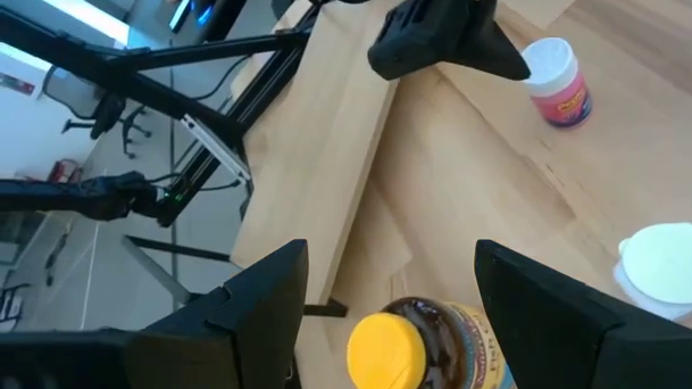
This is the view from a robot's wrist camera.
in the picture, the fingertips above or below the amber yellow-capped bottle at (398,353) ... Above
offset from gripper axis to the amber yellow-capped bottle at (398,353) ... Right by 0.009 meters; down by 0.096 meters
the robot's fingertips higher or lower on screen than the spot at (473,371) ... Higher
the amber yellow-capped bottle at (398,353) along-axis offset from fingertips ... 0.059 meters
